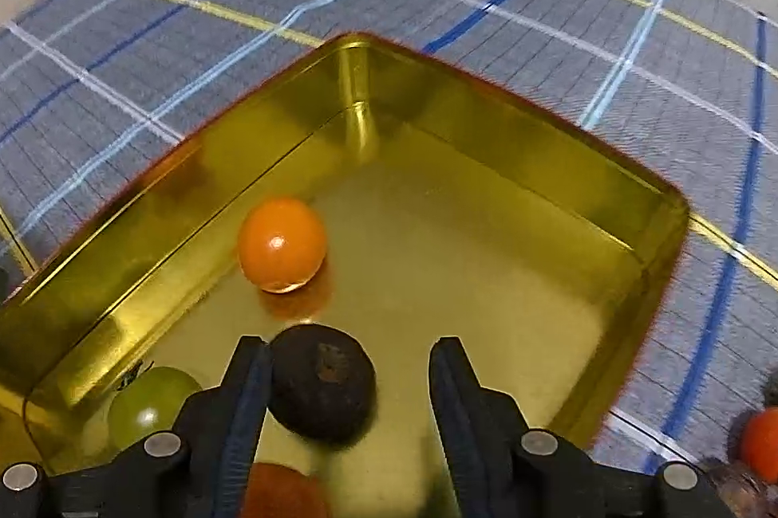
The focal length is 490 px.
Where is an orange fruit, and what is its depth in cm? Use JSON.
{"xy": [282, 244], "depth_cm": 17.8}
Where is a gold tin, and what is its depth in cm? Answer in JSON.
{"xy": [511, 115], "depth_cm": 19.3}
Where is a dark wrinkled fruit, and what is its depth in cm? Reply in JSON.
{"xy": [324, 394], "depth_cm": 14.7}
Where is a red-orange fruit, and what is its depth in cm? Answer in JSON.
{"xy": [280, 517], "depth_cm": 12.3}
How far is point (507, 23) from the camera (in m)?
0.304
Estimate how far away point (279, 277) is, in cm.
18.1
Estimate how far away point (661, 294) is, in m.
0.133
